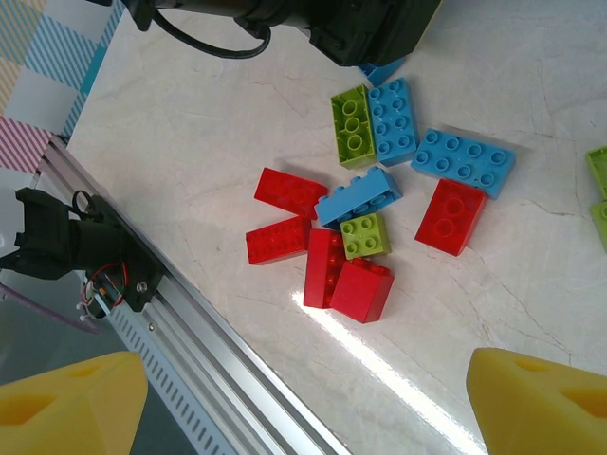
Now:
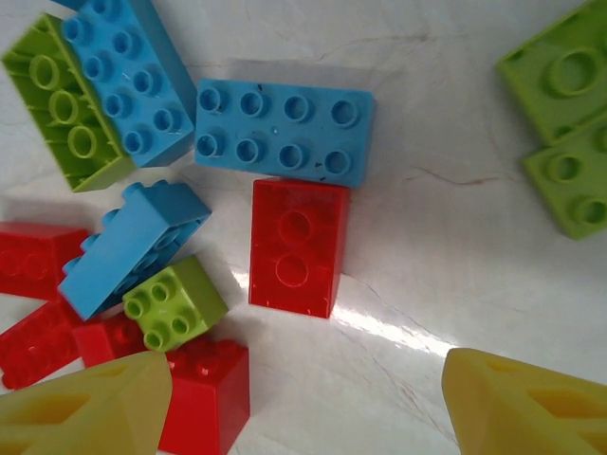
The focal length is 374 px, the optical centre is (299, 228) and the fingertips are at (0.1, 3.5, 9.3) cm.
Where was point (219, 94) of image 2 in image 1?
[437, 136]
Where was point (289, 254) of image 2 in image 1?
[445, 219]
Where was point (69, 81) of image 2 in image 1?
[360, 114]
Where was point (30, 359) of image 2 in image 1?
[270, 246]
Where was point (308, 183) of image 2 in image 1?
[468, 187]
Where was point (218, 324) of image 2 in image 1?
[383, 257]
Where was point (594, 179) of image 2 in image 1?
out of view
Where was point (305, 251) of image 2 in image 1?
[454, 220]
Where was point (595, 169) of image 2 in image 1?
out of view
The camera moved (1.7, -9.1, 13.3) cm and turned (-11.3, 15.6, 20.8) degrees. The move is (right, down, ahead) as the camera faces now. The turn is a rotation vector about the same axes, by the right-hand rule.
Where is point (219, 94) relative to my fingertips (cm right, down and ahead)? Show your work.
Match in image 1: (437, 136)
Lens distortion: small
With the camera's turn undone = (437, 136) rotated by (11.3, -15.6, -20.8) degrees = (282, 33)
Disparity in x = 282 - 219 = 63 px
Pixels from centre = 282 - 299 = -17 px
Depth = (focal length · move right - pixels from centre · move ahead) / disparity = (374 · 1.7 - (-17) · 13.3) / 63 = (635.8 - (-226.1)) / 63 = 861.9 / 63 = 13.7 cm
Right of the camera = (x - centre x) · depth / focal length = (219 - 299) · 13.7 / 374 = -2.9 cm
Down from the camera = (y - centre y) · depth / focal length = (94 - 228) · 13.7 / 374 = -4.9 cm
Offset = (right, down, depth) - fingertips = (-2.9, -4.9, 13.7) - (0.1, 3.5, 9.3) = (-3.0, -8.4, 4.4) cm
If I closed now, would that point be between the fingertips? no
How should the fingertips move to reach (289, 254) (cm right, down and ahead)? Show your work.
Match in image 1: (445, 219)
Lens distortion: small
With the camera's turn undone = (445, 219) rotated by (11.3, -15.6, -20.8) degrees = (316, 115)
Disparity in y = 115 - 254 = -139 px
Pixels from centre = 115 - 228 = -113 px
Depth = (focal length · move down - pixels from centre · move ahead) / disparity = (374 · (-9.1) - (-113) · 13.3) / (-139) = (-3403.4 - (-1502.9)) / (-139) = -1900.5 / (-139) = 13.7 cm
Right of the camera = (x - centre x) · depth / focal length = (289 - 299) · 13.7 / 374 = -0.4 cm
Down from the camera = (y - centre y) · depth / focal length = (254 - 228) · 13.7 / 374 = 1.0 cm
Offset = (right, down, depth) - fingertips = (-0.4, 1.0, 13.7) - (0.1, 3.5, 9.3) = (-0.5, -2.5, 4.4) cm
If I closed now, would that point be between the fingertips? no
